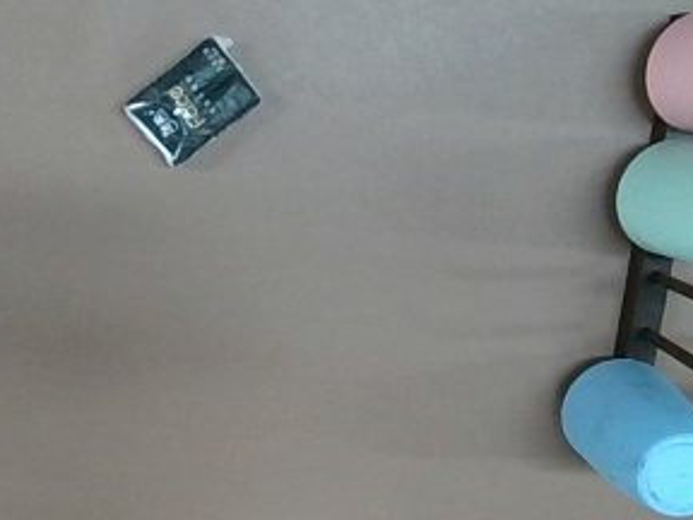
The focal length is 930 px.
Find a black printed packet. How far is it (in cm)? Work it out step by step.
Position in the image: (200, 95)
Opposite edges: (148, 137), (237, 67)
Apparent size = sqrt((237 - 148)^2 + (137 - 67)^2) = 113 px
Real size ≈ 7.5 cm
Distance from the camera = focal length * real size / apparent size = 930 * 7.5 / 113 = 61.7 cm
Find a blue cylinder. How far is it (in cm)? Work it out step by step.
Position in the image: (629, 420)
Opposite edges: (608, 477), (686, 399)
Apparent size = sqrt((686 - 608)^2 + (477 - 399)^2) = 110 px
Real size ≈ 6.8 cm
Distance from the camera = focal length * real size / apparent size = 930 * 6.8 / 110 = 57.5 cm
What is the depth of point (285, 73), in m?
0.628
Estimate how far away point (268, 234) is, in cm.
64.7
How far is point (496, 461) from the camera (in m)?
0.673
